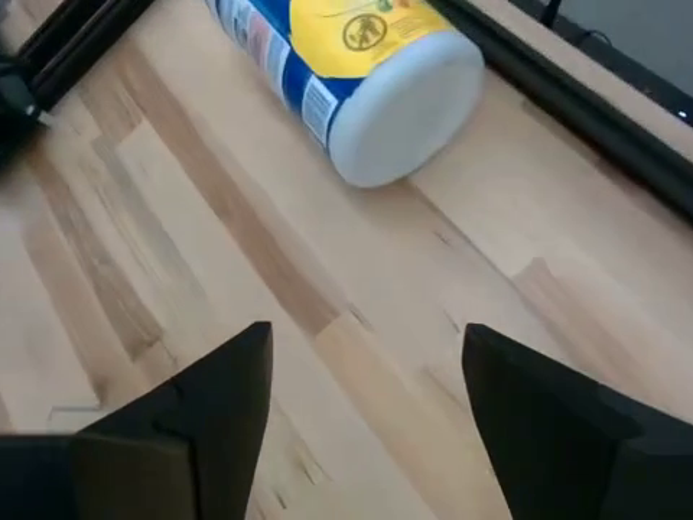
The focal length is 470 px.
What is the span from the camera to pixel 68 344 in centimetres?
39.8

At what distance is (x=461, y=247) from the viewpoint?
0.319m

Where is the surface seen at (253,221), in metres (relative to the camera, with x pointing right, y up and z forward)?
(-0.074, 0.030, 0.371)

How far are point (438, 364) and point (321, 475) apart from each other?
0.353 feet

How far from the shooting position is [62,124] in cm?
46.3

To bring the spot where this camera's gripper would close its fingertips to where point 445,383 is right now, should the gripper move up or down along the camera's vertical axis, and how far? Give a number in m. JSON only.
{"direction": "down", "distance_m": 0.060}

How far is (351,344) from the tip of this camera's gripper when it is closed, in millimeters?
220

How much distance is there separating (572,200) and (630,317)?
0.079m

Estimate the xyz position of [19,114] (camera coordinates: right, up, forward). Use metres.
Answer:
(-0.323, 0.143, 0.447)

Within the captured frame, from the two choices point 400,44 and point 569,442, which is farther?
point 400,44

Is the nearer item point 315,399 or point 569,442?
point 569,442

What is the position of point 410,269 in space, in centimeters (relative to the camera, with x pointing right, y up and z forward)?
(4.4, -0.7, 32.6)

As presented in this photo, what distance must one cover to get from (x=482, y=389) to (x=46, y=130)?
526 mm

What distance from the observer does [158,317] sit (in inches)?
14.86

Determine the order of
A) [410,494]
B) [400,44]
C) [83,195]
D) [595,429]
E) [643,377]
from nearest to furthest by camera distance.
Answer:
[595,429] → [400,44] → [643,377] → [410,494] → [83,195]

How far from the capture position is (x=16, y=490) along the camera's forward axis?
3.4 centimetres

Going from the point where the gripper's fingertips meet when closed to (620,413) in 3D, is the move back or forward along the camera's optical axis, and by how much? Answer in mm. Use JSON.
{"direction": "back", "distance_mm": 42}

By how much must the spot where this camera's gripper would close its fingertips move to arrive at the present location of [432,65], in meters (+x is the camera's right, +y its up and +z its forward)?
(0.039, 0.121, 0.140)

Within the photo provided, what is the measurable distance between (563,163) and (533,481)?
0.907 feet

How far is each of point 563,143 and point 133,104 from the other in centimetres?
37.4

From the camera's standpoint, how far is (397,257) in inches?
13.00

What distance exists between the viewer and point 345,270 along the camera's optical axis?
339 millimetres

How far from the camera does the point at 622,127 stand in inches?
11.36

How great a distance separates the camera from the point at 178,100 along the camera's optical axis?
16.65 inches

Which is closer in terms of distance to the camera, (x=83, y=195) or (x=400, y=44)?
(x=400, y=44)

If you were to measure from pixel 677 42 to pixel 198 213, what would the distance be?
1279mm

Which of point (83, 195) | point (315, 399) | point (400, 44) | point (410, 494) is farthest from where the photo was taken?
point (83, 195)
